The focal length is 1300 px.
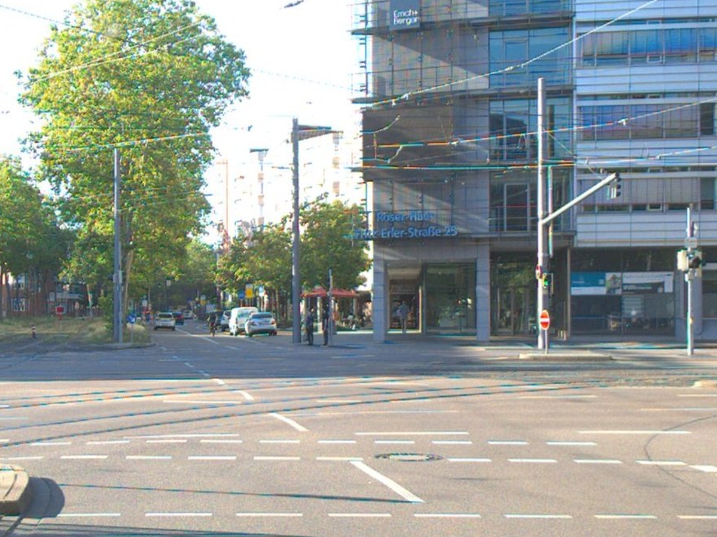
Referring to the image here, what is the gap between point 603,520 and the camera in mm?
10021

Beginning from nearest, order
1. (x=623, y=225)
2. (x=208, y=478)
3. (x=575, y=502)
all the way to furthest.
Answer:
1. (x=575, y=502)
2. (x=208, y=478)
3. (x=623, y=225)

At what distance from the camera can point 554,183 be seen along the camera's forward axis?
63.4m

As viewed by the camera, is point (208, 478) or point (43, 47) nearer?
point (208, 478)

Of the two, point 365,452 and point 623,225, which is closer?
point 365,452

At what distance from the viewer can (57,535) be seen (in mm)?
8988

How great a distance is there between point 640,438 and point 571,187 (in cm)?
4620

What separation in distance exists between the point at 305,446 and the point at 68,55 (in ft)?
176

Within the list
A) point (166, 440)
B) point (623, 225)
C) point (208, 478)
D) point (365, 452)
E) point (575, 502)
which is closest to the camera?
point (575, 502)

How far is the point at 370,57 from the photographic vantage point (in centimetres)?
6464

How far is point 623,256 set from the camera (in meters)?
63.7

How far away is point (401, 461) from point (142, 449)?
120 inches

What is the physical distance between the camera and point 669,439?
16.6m

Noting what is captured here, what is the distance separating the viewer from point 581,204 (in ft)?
203

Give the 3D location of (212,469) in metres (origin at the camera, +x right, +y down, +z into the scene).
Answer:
(-1.47, 1.92, 12.95)

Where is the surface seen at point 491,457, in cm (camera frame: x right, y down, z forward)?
(144, 197, 1427)

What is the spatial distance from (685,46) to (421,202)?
1382 cm

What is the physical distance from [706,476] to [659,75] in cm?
5079

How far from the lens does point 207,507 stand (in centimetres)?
1035

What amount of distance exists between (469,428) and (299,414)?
139 inches

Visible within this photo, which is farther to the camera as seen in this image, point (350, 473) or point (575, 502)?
point (350, 473)

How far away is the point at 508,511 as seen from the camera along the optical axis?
408 inches

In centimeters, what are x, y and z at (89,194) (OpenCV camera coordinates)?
(-1373, -364, 6569)
